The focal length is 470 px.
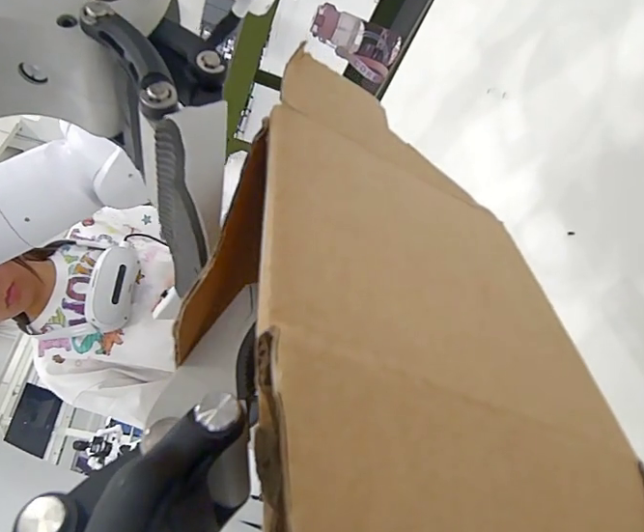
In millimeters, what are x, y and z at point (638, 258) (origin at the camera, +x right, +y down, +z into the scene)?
(143, -4, 211)

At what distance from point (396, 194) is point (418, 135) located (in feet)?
1.190

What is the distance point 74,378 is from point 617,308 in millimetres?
846

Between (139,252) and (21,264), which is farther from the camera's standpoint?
(139,252)

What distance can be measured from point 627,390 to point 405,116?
365 millimetres

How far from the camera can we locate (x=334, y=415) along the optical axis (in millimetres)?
60

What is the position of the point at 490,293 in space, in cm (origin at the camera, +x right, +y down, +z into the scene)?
(3.7, 0.6, 10.4)

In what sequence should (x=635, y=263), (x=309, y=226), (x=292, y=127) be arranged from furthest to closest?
(x=635, y=263)
(x=292, y=127)
(x=309, y=226)

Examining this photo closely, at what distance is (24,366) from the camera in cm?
467.6

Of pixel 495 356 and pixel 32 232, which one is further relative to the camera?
pixel 32 232

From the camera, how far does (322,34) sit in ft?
3.232

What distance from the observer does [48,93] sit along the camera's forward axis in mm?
133

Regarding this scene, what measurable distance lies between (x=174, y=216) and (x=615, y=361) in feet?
0.660

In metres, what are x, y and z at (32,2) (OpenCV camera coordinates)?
(-0.078, -0.071, 0.117)

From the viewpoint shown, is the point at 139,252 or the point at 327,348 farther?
the point at 139,252

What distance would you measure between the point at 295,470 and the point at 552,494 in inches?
1.82

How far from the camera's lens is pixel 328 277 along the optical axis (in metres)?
0.079

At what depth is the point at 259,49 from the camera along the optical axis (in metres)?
0.899

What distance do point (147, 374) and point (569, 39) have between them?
808 millimetres

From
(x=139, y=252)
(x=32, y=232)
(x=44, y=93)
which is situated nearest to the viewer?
(x=44, y=93)

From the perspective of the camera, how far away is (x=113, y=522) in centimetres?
6.1

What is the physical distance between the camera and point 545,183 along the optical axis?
27.9 cm

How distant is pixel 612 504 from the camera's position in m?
0.079
